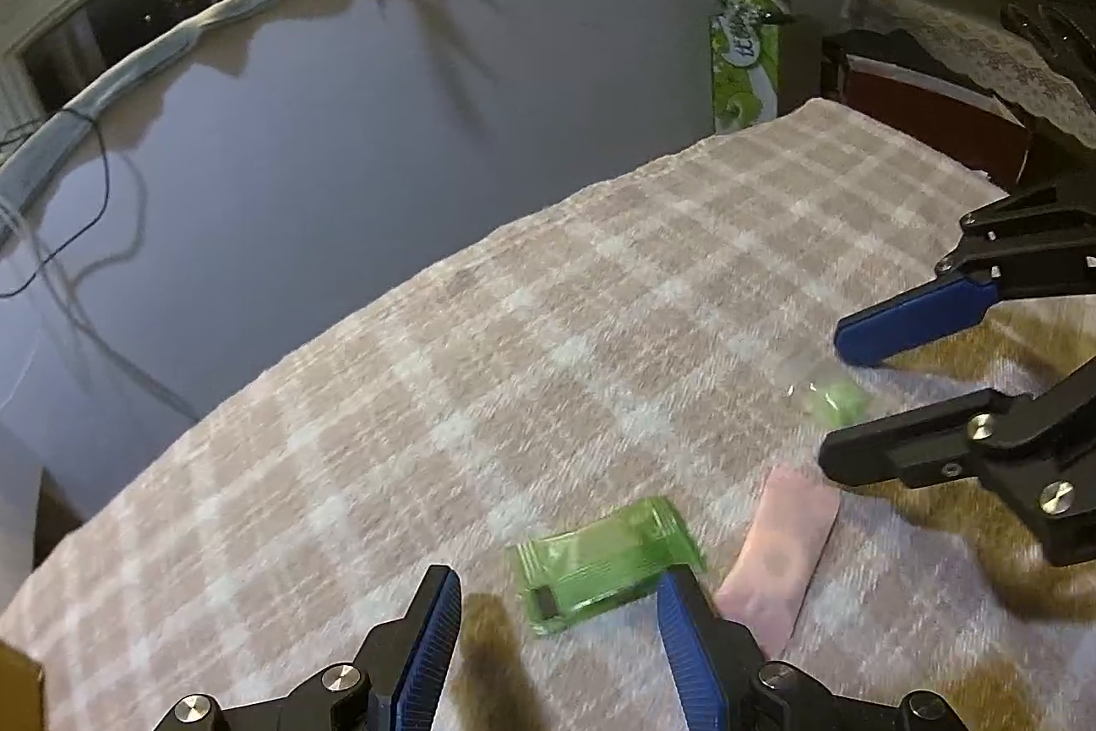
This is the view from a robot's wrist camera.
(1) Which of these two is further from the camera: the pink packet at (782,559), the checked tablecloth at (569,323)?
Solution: I'd go with the checked tablecloth.
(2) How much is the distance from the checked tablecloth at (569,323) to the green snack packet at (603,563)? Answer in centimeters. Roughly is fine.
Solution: It comes to 9 cm.
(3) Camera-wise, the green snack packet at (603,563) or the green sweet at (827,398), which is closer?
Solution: It's the green snack packet.
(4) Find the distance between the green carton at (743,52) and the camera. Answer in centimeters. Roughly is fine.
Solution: The depth is 57 cm.
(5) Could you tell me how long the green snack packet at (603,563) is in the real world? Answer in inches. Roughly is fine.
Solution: Around 2 in, longest side.
